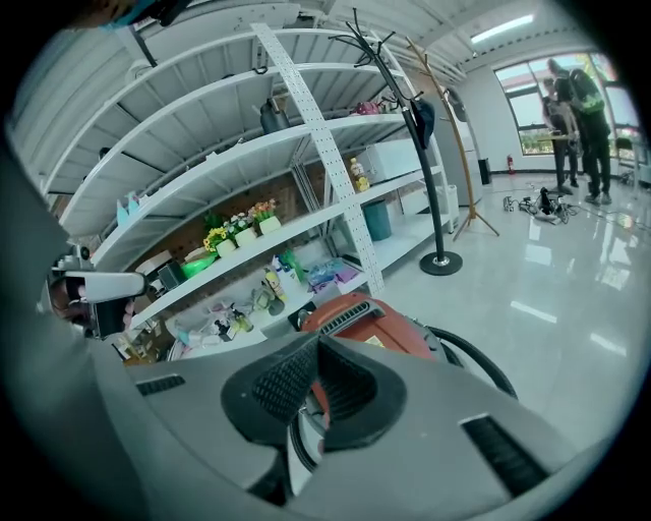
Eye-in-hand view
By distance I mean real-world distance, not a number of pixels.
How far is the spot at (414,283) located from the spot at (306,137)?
106.0 cm
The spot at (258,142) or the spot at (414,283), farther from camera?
the spot at (414,283)
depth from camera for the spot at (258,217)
84.7 cm
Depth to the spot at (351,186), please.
74.1 cm
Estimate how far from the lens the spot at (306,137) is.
70.0 cm
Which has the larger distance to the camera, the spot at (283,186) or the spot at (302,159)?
the spot at (283,186)
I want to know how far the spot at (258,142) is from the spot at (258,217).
40.9 cm
